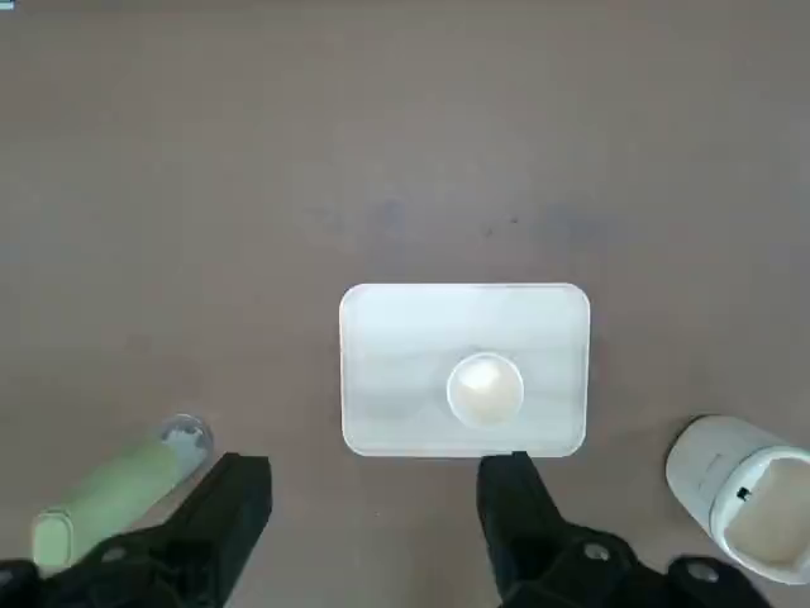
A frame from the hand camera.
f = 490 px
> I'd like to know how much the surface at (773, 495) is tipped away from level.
11 degrees.
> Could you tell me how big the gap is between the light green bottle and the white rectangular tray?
176 mm.
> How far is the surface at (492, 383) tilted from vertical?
89 degrees.
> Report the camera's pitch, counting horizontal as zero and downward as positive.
84 degrees.
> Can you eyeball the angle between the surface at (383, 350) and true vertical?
90 degrees.
